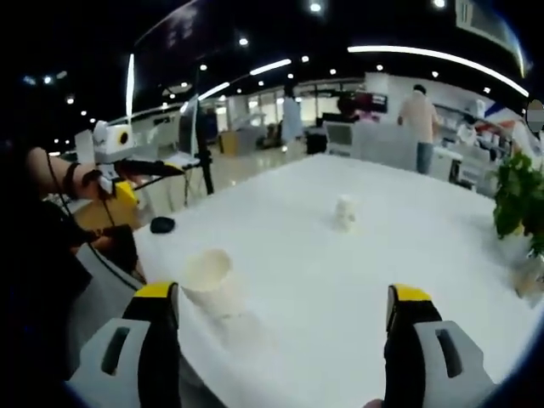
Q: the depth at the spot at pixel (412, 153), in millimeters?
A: 863 millimeters
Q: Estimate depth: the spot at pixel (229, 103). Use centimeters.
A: 508.1 centimeters
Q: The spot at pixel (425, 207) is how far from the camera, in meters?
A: 0.484 meters
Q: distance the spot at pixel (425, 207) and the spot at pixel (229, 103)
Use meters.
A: 6.140 meters
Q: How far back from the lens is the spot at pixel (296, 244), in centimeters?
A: 39.3 centimeters
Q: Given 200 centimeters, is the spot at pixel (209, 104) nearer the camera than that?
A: no
